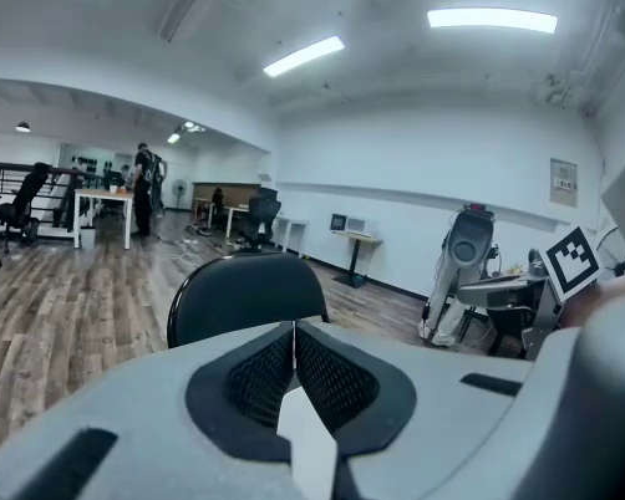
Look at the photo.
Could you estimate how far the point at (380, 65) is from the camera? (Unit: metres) 1.942
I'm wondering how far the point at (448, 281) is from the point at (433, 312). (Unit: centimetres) 31.3
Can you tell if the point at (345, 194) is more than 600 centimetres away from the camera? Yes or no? no
